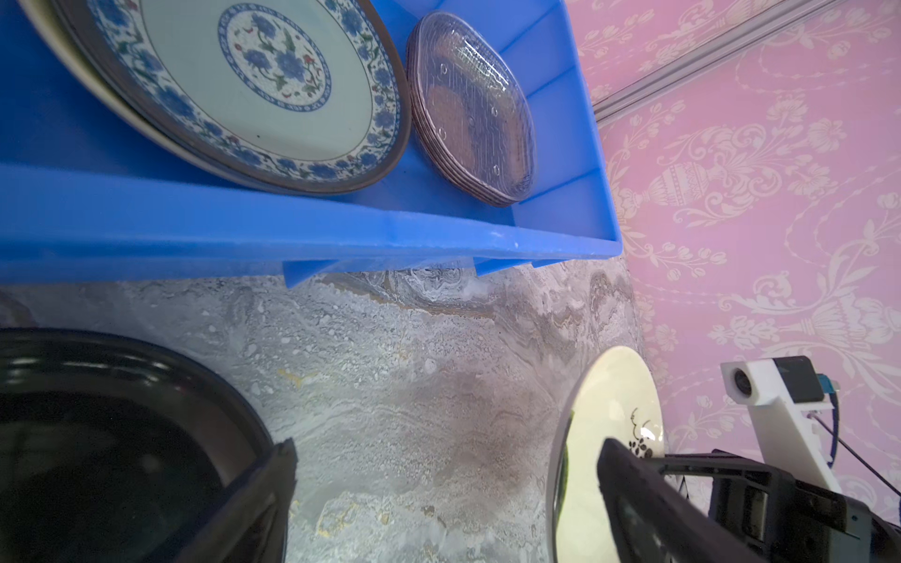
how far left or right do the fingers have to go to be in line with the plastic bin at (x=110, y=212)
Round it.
0.06 m to the left.
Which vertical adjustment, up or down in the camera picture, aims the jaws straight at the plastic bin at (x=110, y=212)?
The answer is up.
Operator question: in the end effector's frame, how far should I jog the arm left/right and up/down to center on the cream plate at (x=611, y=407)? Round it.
Move 0.12 m to the right and 0.10 m down.
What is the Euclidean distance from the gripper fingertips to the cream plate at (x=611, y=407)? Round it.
Around 0.19 m, I'd say.
